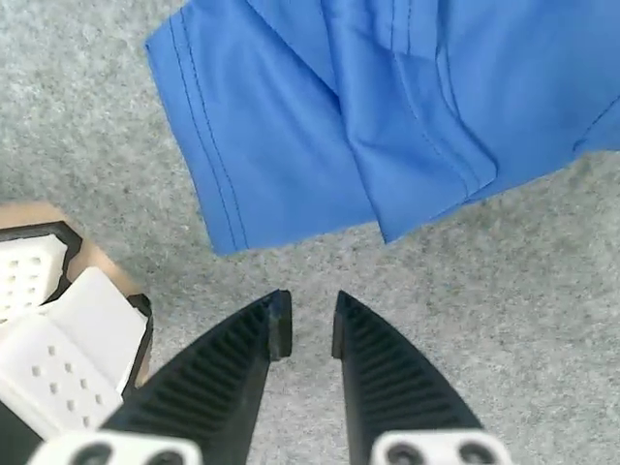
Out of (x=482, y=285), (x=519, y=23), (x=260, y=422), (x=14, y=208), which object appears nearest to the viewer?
(x=519, y=23)

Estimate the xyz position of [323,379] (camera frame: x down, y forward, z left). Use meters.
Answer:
(0.089, 0.267, -0.002)

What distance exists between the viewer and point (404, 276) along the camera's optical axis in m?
0.242

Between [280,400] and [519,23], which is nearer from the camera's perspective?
[519,23]

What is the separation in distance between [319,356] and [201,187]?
0.398 feet

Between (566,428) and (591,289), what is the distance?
11.1 centimetres

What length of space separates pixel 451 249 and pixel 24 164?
21.6 cm

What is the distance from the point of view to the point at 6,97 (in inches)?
7.58

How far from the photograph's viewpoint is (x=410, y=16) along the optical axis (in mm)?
180

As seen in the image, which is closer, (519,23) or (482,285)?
(519,23)

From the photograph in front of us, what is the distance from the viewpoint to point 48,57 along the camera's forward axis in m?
0.187

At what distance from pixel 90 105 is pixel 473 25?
0.169 metres

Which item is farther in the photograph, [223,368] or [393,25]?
[393,25]

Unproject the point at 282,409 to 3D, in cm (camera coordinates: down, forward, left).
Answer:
(11.0, 27.3, 2.3)

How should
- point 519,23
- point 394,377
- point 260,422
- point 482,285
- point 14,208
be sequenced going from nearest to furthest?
point 394,377 < point 519,23 < point 14,208 < point 482,285 < point 260,422

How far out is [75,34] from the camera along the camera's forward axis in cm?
18.4

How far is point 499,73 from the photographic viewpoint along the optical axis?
0.186m

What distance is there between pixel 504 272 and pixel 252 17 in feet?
0.600

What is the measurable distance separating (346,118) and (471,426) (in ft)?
0.458

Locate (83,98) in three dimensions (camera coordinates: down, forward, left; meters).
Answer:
(-0.060, 0.195, 0.105)

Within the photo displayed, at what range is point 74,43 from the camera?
7.32 inches

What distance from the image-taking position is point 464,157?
0.649ft

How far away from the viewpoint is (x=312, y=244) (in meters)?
0.230
